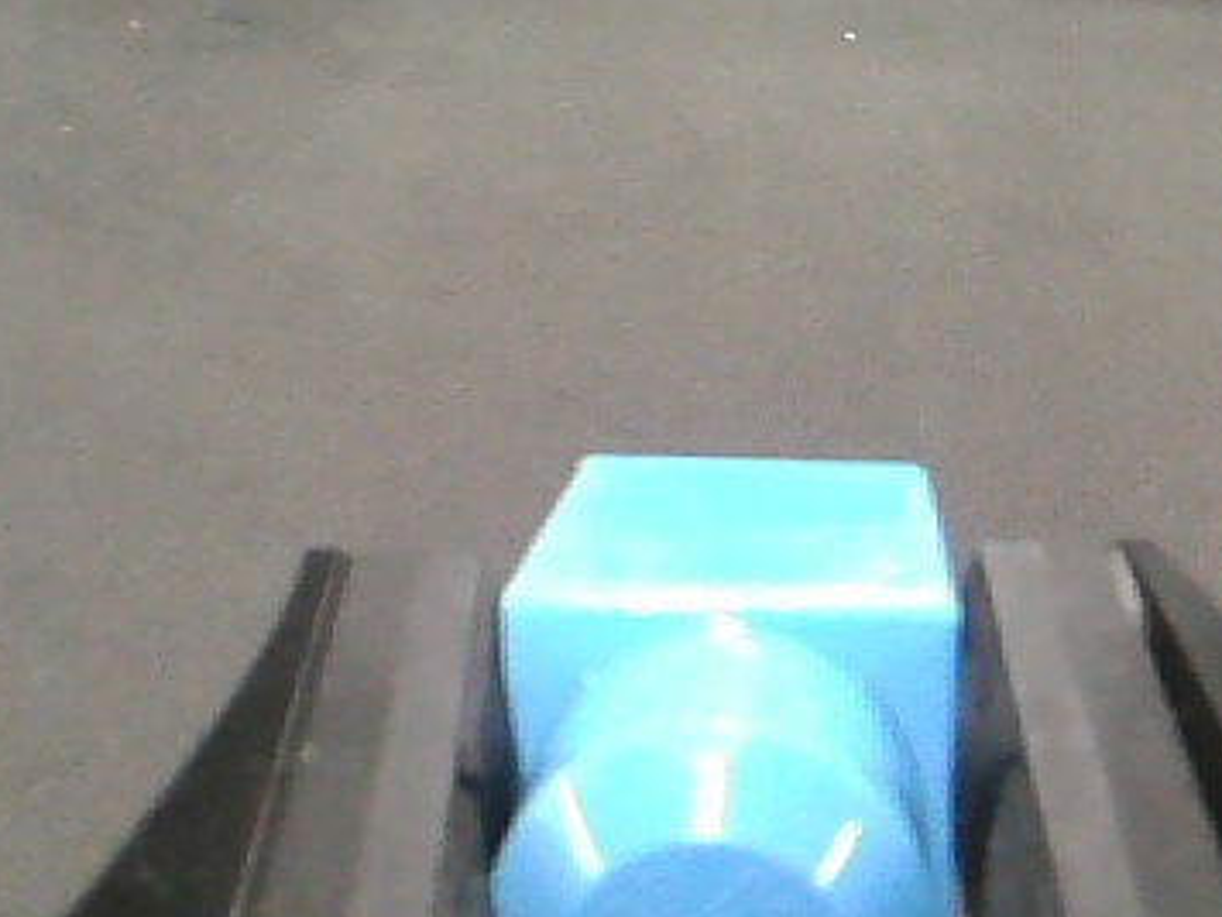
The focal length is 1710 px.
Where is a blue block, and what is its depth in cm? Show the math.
Location: (729, 630)
Opposite edges: (516, 744), (952, 755)
Size in the image = √((952 - 516)² + (755 - 744)²) = 436 px
Actual size ≈ 2.7 cm
Distance = focal length · actual size / size in the image = 1710 · 2.7 / 436 = 10.6 cm
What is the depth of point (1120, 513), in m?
0.619
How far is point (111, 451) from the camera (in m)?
0.659
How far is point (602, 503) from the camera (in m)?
0.125
